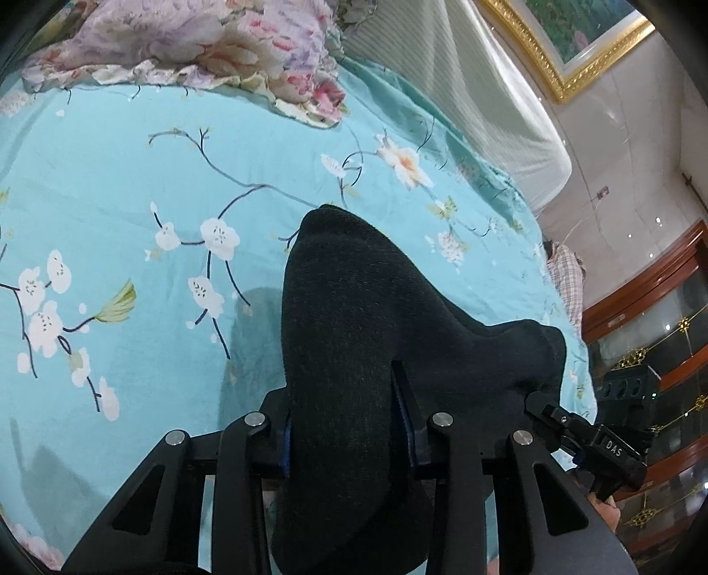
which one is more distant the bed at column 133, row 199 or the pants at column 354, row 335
The bed
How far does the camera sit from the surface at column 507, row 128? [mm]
512 millimeters
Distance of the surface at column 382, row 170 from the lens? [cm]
33.7 centimeters
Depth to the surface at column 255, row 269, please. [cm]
16.6 centimeters
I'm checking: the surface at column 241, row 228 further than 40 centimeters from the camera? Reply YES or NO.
NO
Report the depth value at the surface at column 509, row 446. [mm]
66 millimeters
